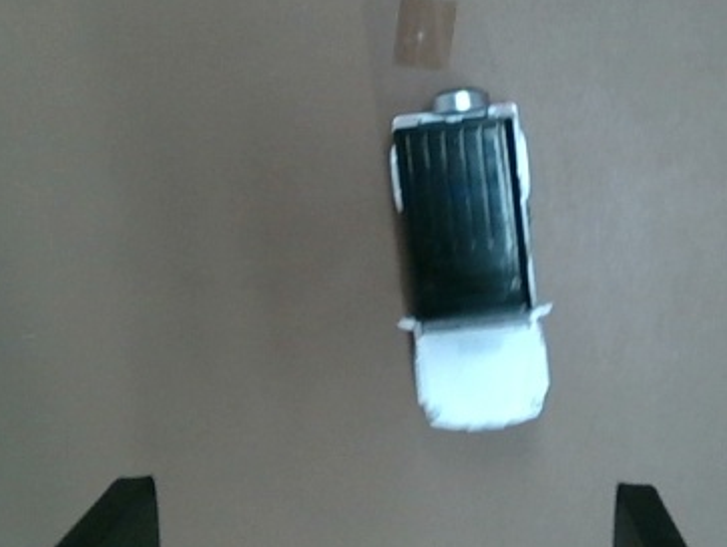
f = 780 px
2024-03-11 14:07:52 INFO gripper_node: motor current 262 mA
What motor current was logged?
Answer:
The logged motor current was 262 mA.
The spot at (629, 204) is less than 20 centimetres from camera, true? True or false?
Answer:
false
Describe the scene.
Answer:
A toy vehicle with a white hood and a dark roof sits on a plain brownish surface, seen from above. A small piece of brown tape or similar strip is near the top edge. Two dark gripper fingertips show at the bottom corners.
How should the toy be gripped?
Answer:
Grip it gently across its two long sides, keeping clear of the small protruding mirrors.
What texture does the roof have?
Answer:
Parallel raised ridges
